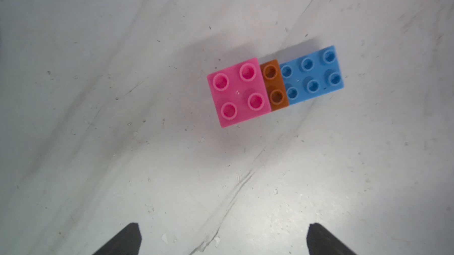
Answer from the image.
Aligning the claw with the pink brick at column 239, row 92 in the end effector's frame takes 0.7 cm right and 6.4 cm up.
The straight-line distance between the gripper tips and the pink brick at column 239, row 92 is 7.6 cm.
